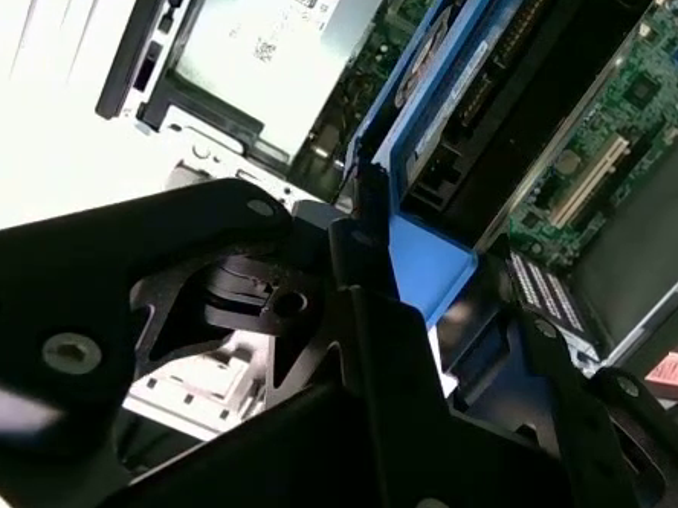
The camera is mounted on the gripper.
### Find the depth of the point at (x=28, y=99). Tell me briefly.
Estimated at 19.6 in.

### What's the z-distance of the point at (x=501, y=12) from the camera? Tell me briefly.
Somewhere near 5.3 in.

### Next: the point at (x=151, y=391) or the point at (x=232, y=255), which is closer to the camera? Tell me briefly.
It's the point at (x=232, y=255).

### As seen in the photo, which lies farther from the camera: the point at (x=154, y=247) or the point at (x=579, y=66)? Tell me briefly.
The point at (x=579, y=66), it's more distant.

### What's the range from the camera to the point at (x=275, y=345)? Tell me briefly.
About 4.4 in from the camera.

